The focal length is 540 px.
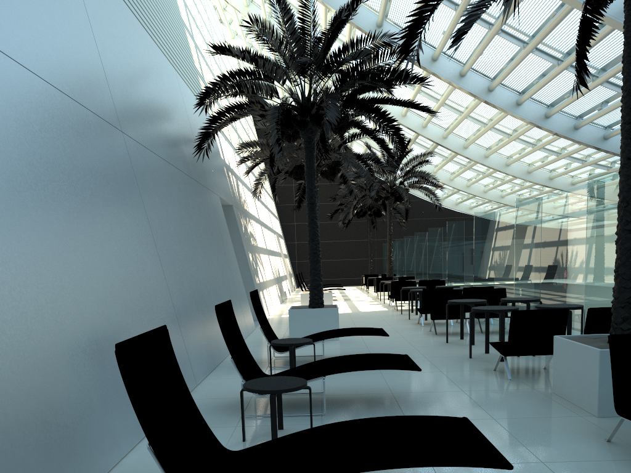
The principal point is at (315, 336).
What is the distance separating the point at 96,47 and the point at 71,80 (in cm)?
140

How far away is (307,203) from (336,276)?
24735 mm

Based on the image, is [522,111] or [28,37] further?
[522,111]

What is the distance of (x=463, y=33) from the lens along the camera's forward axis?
709 cm

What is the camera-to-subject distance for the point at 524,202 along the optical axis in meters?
10.3

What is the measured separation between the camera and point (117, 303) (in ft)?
16.7

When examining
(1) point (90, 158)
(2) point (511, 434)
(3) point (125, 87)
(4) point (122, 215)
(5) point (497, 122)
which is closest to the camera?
(2) point (511, 434)

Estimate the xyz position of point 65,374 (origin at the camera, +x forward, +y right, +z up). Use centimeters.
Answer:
(382, -178, -27)

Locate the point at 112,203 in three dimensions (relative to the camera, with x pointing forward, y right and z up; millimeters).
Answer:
(5621, -2124, 1391)

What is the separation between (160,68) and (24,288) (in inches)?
306

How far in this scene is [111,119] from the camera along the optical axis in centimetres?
630

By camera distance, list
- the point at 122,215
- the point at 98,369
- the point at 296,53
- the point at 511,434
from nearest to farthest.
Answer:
the point at 98,369
the point at 511,434
the point at 122,215
the point at 296,53

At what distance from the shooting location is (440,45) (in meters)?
15.0

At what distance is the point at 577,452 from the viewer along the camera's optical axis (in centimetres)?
418

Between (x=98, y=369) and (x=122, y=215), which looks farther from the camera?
(x=122, y=215)

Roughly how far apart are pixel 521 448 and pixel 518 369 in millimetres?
3293

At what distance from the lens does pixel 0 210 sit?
3.54 meters

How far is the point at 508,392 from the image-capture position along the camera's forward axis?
610cm

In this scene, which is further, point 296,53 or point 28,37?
point 296,53

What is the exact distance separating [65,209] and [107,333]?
3.59ft

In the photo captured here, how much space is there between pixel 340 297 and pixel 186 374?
715 inches

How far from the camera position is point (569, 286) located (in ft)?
30.5

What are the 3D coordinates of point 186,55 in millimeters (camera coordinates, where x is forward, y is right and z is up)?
(13314, -3199, 6975)
